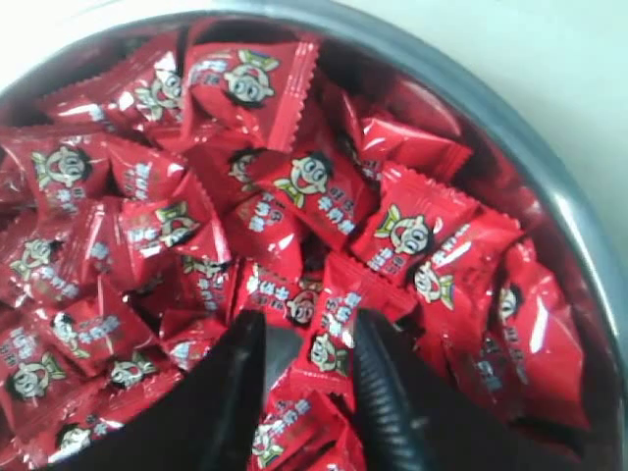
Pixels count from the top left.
**If I wanted my jaws lined up with the red candy located at (422, 211), how far would I slide sideways? Reply in plain English.**
Probably 0.031m right.

**In the direction the gripper is pointing, how far off is the red candy located at (422, 211)? Reply in plain English.**
0.025m more.

**Should the gripper go up or down in the onboard camera view so it's aimed squarely at the red candy located at (422, 211)? Reply in plain English.**
Shift up.

